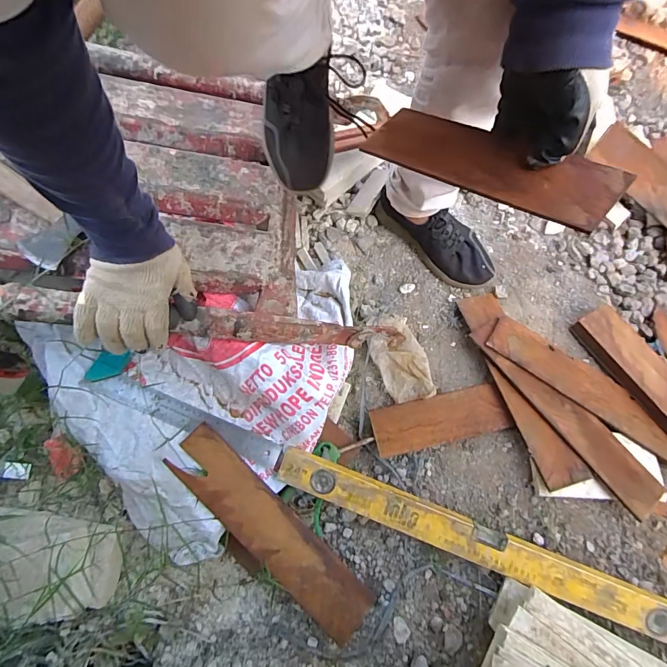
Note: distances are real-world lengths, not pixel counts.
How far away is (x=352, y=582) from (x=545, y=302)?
582mm

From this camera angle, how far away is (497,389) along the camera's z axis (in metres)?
0.691

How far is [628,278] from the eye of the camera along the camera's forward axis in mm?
783

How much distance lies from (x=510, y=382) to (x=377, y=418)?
0.226m

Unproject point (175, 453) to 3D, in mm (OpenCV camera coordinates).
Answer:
(-226, 171, 589)

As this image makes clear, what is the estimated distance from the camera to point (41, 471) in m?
0.696

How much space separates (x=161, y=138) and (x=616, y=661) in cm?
95.6

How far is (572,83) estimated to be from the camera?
0.325 meters

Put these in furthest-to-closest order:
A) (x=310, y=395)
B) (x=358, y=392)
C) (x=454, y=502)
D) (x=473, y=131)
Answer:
(x=358, y=392) → (x=454, y=502) → (x=310, y=395) → (x=473, y=131)

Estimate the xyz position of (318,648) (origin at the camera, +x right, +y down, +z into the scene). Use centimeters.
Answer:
(-2.1, 44.2, 58.0)

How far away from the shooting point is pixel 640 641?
570mm

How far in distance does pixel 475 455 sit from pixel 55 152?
0.653 m

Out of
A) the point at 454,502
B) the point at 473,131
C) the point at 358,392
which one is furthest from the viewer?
the point at 358,392

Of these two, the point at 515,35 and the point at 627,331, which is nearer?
the point at 515,35

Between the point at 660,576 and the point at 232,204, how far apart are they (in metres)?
0.831

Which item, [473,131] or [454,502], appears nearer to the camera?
[473,131]

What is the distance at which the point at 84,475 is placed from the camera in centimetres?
67.0

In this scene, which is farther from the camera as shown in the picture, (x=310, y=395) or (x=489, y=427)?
(x=489, y=427)

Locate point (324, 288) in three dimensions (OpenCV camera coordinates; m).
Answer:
(-0.016, -0.079, 0.727)

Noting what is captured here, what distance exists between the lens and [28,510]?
647 mm

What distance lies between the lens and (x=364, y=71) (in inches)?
37.86

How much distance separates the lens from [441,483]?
0.657 meters

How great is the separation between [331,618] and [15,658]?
1.398ft
